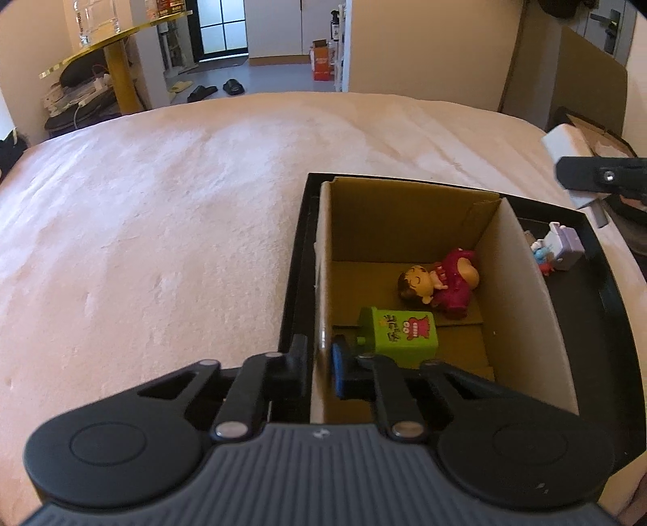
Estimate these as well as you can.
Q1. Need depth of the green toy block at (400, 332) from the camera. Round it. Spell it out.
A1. twenty centimetres

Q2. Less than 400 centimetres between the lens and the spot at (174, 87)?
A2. yes

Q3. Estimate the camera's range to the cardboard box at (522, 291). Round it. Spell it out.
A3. nineteen centimetres

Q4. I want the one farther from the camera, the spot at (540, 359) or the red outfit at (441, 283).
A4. the red outfit at (441, 283)

